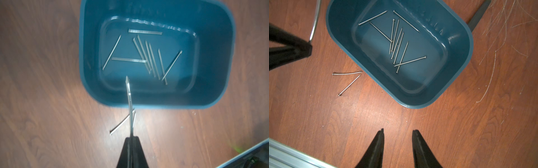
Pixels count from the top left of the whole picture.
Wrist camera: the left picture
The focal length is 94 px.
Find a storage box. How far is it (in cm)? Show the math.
Location: (227, 58)
Edge pixels: (79, 54), (233, 54)
Span in the image = 233 − 79 = 154 px
Actual span ≈ 24.3 cm
Distance = focal length × actual span / span in the image = 94 × 24.3 / 154 = 14.8 cm
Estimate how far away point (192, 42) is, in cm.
21.0
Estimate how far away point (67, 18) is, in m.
0.17
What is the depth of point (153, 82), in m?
0.21
